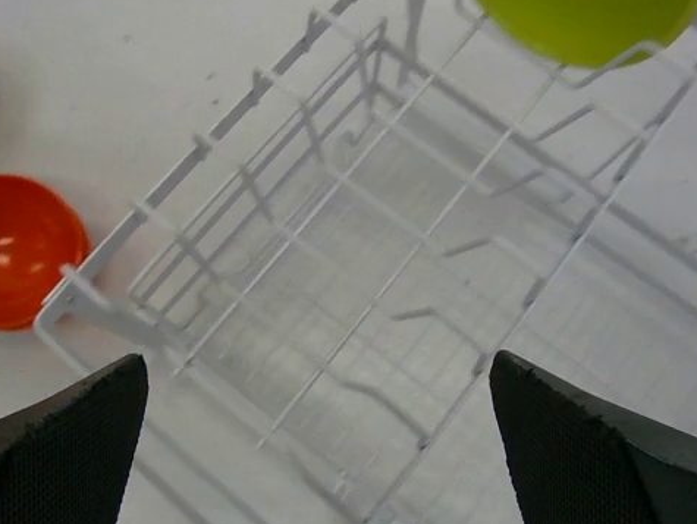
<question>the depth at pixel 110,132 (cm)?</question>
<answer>51.1</answer>
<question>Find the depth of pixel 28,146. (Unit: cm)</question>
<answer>50.4</answer>
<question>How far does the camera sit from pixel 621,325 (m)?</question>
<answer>0.486</answer>
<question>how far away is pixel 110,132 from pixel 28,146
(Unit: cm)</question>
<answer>7.4</answer>
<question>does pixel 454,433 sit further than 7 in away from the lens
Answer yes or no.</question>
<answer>Yes.</answer>
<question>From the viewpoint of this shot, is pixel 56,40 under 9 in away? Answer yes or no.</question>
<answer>No.</answer>
